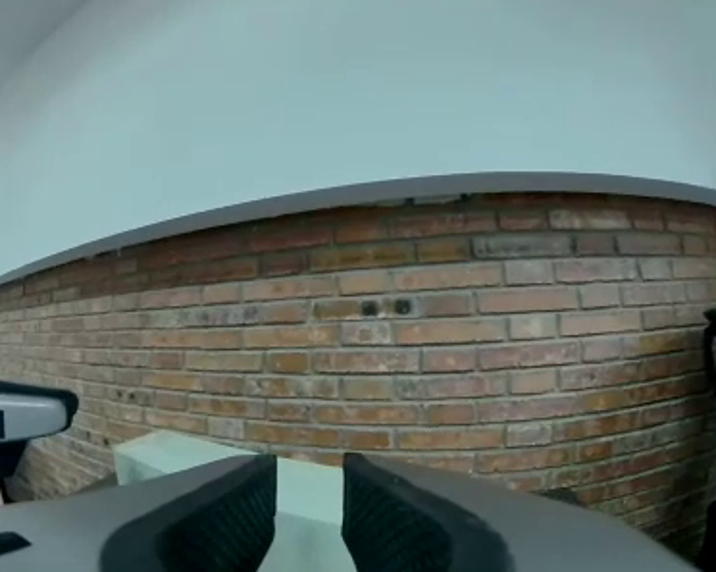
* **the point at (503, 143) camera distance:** 512 mm
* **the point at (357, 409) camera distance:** 620 mm
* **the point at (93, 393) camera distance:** 709 mm
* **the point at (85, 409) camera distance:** 707 mm
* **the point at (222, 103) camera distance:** 599 mm
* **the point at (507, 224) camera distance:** 630 mm
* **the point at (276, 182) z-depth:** 556 mm
